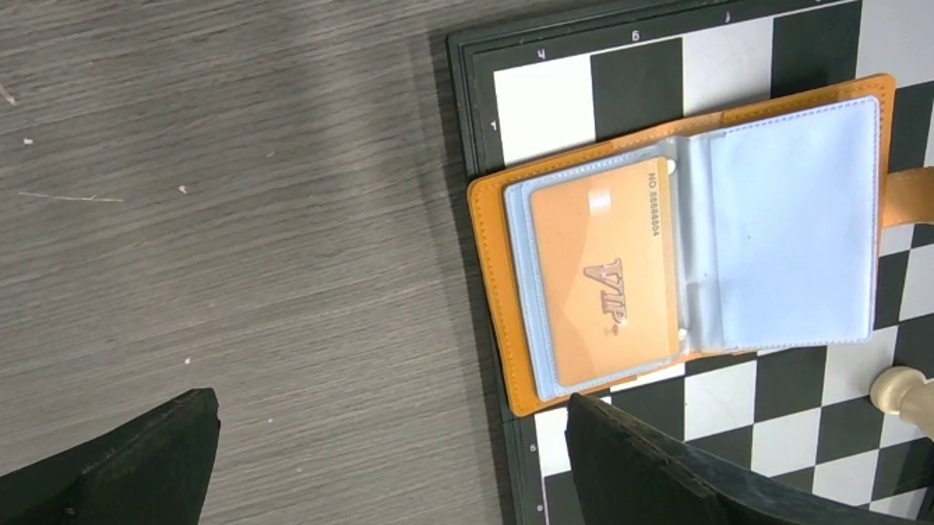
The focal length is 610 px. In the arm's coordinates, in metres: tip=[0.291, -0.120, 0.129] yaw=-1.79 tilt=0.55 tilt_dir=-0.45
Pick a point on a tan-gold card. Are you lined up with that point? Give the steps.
Tan-gold card: pixel (603, 212)
Going straight down, the gripper lands at: (353, 279)
Gap right in the picture ≈ 0.094 m
Gap up in the picture ≈ 0.031 m
Picture right, in the arm's axes = (cos(yaw), sin(yaw)) = (cos(-1.79), sin(-1.79)) = (-0.217, -0.976)
Picture up, in the arm's axes = (-sin(yaw), cos(yaw)) = (0.976, -0.217)
Move = gap right × picture right + gap up × picture up = 0.094 × (-0.217, -0.976) + 0.031 × (0.976, -0.217) = (0.010, -0.098) m
New position = tip + move = (0.291, -0.120) + (0.010, -0.098) = (0.301, -0.218) m
Distance to move = √(0.010² + (-0.098)²) = 0.099 m
Lined up (within 0.02 m)? 0.099 ≥ 0.02, so no
